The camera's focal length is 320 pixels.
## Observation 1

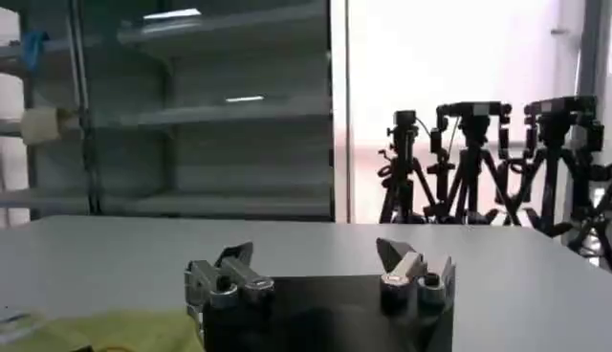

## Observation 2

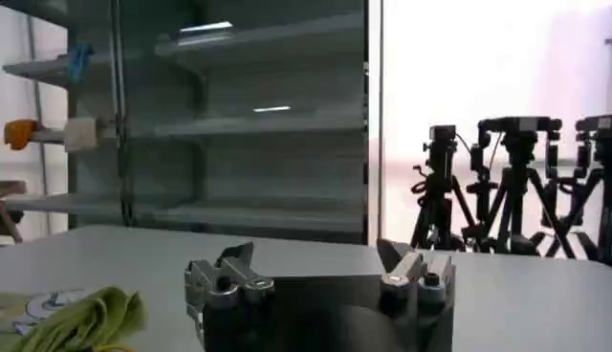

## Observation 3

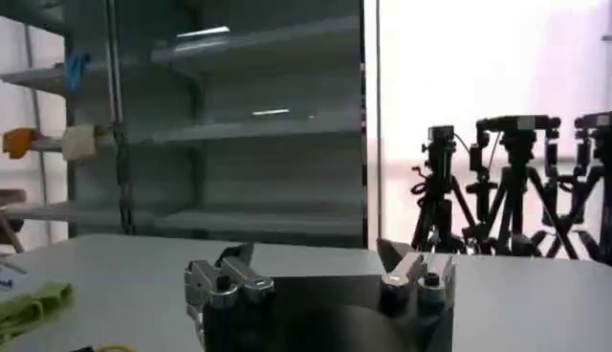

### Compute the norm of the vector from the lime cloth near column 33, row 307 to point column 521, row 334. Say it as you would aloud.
Sixty-one centimetres

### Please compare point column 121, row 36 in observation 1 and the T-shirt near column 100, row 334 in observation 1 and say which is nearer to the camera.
The T-shirt near column 100, row 334 in observation 1

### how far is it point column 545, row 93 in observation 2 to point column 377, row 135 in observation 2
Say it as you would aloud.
Ninety-two centimetres

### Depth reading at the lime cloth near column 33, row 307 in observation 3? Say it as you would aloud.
Forty-two centimetres

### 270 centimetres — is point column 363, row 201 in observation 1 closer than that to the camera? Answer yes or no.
Yes

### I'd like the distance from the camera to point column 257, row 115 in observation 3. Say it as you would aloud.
One hundred fifty-eight centimetres

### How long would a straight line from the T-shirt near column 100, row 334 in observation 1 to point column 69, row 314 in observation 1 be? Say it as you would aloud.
Eight centimetres

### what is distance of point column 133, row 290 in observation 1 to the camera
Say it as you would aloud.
Forty-two centimetres

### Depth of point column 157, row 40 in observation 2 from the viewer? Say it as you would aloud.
One hundred thirty-seven centimetres

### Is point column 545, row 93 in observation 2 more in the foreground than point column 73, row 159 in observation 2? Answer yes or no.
Yes

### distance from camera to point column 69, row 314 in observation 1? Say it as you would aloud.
Thirty-seven centimetres

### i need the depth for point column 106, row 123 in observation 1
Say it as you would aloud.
One hundred twenty-eight centimetres

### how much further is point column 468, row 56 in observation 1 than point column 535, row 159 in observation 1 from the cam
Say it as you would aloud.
Thirty centimetres

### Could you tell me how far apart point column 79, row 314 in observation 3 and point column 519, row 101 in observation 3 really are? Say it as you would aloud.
One hundred sixty-eight centimetres

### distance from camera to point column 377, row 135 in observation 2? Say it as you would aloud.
One hundred four centimetres

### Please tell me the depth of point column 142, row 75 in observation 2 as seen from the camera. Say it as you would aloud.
One hundred thirty centimetres

